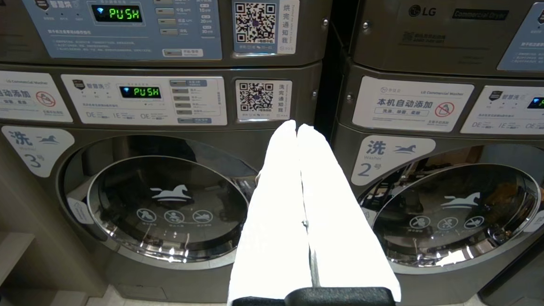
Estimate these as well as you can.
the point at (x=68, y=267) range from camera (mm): 1036
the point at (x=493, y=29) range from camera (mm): 473
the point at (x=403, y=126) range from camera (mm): 608
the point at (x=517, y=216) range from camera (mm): 834
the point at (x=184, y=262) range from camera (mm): 944
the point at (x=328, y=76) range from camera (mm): 636
